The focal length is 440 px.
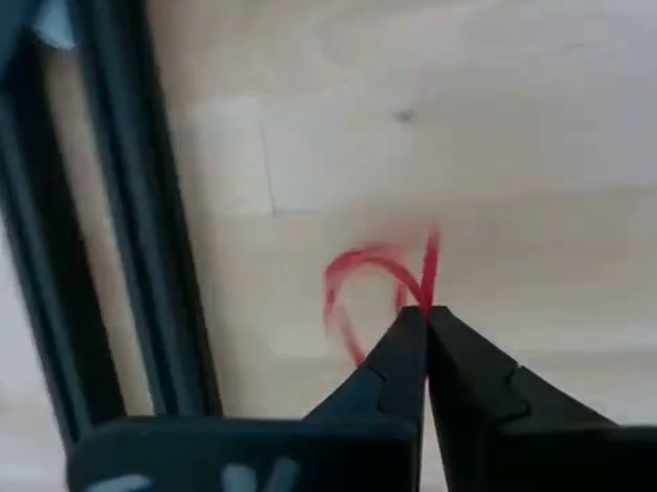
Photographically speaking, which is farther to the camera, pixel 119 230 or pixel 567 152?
pixel 119 230

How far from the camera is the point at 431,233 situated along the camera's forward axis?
0.542 feet

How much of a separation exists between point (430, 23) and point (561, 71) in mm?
48

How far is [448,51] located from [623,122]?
0.209ft

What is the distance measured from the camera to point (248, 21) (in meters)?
0.170

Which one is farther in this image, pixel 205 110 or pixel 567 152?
pixel 205 110

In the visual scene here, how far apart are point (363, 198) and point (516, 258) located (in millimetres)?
62

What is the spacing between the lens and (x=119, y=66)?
169 millimetres

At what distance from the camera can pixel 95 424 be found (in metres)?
0.214

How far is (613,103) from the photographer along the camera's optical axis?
0.139m

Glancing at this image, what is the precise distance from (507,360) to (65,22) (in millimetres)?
192

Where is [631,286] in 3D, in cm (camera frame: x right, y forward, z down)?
(10.8, 14.8, 1.4)

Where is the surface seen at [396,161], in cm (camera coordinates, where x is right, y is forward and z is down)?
(2.6, 16.4, -3.1)

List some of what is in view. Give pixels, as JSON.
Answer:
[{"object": "red band", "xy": [372, 279]}]

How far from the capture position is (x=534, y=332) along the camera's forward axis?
16.1 cm

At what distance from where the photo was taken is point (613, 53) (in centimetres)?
13.6

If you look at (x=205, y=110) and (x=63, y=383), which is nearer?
(x=205, y=110)

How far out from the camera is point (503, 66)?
14.7cm
